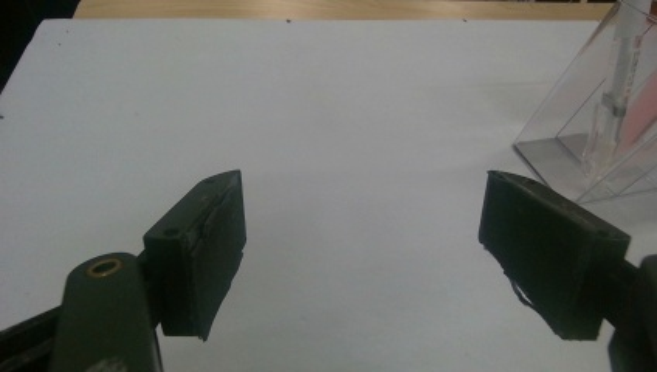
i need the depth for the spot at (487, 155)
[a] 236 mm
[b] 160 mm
a
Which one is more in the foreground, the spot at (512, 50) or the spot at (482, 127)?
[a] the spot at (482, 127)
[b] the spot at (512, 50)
a
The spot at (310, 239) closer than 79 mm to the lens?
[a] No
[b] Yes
a
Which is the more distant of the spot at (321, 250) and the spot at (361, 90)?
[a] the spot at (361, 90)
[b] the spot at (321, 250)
a
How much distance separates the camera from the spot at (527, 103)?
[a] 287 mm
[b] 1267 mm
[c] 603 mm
a
